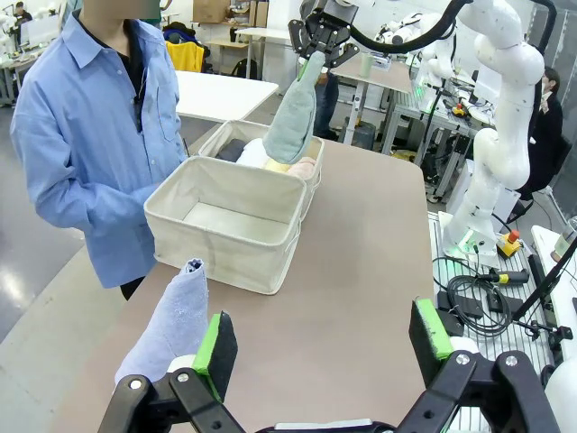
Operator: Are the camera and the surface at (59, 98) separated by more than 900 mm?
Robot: No.
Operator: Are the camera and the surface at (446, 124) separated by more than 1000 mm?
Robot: Yes.
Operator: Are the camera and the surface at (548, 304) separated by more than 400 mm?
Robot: Yes.
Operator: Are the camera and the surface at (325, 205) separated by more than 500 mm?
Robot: Yes.
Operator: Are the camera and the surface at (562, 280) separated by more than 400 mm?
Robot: Yes.
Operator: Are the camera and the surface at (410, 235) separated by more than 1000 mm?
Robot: No.
